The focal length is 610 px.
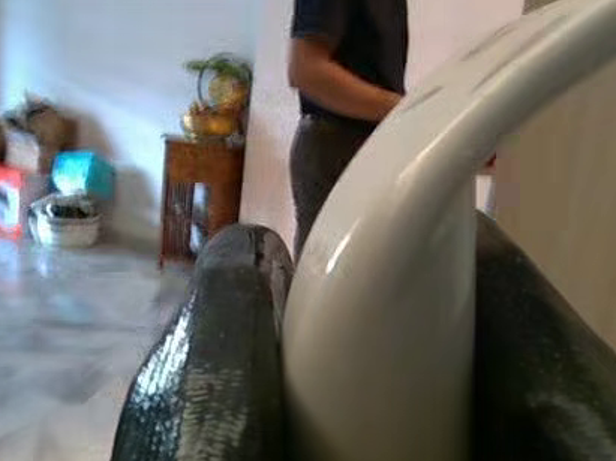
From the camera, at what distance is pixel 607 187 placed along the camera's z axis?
0.637 metres

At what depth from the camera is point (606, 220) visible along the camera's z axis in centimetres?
64.3

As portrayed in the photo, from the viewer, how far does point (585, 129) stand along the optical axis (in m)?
0.639

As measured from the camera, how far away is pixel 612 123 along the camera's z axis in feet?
2.057

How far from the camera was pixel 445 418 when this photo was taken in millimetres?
63

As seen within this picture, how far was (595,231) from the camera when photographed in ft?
2.130

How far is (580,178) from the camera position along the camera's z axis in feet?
2.125
